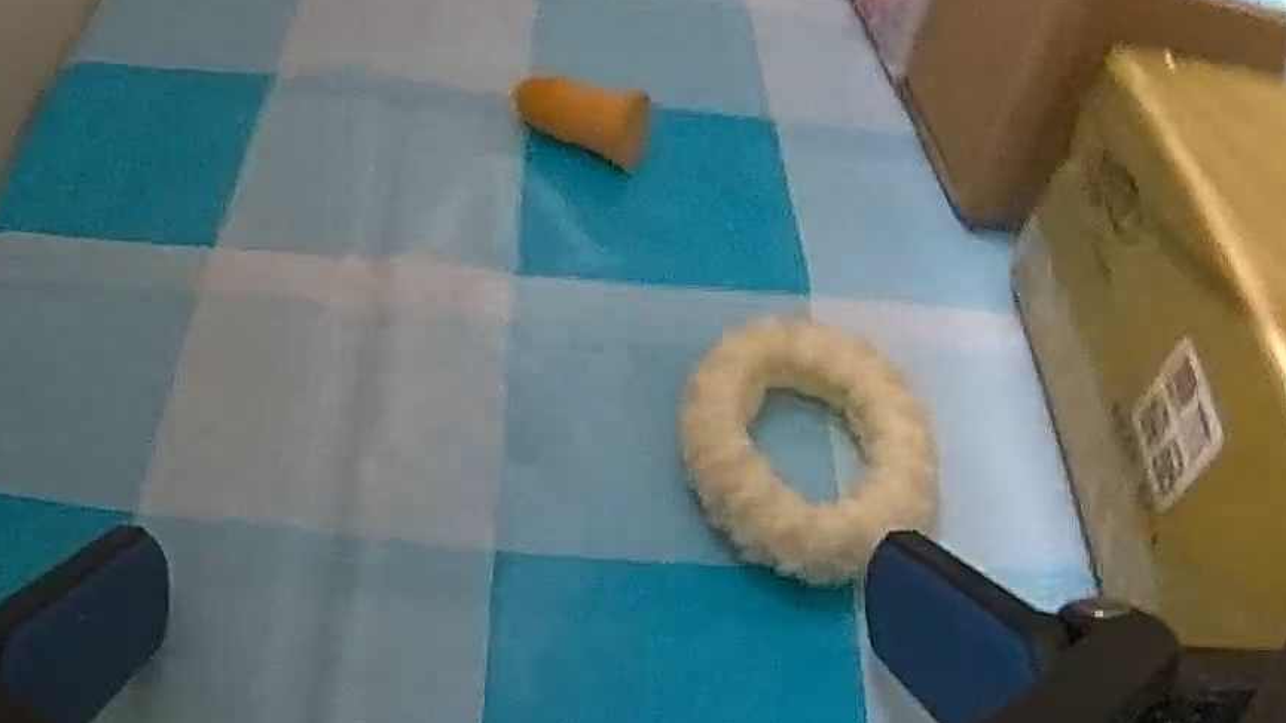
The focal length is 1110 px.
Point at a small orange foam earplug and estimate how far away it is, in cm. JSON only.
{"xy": [586, 116], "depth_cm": 21.6}
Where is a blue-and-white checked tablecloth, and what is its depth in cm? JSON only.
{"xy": [266, 173], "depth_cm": 21.2}
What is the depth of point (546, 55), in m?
0.245
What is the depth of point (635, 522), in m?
0.163
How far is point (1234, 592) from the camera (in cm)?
11.8
